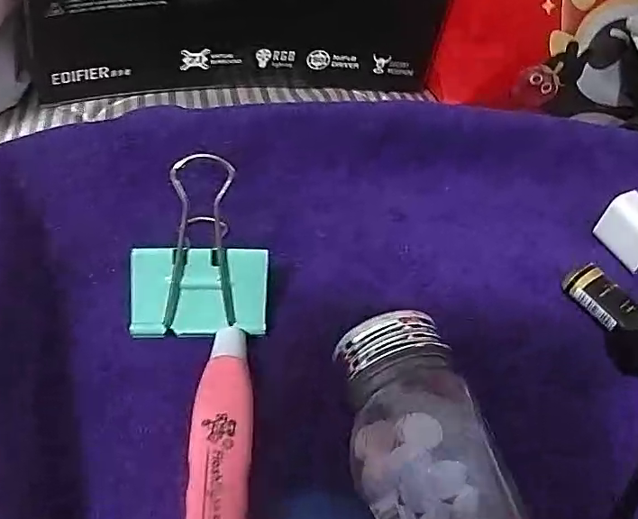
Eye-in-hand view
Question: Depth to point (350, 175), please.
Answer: 22.2 cm, roughly.

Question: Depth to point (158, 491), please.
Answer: 13.1 cm, roughly.

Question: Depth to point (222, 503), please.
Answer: 12.1 cm, roughly.

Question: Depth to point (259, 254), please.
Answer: 16.7 cm, roughly.

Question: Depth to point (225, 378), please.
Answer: 14.5 cm, roughly.

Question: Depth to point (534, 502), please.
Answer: 14.5 cm, roughly.

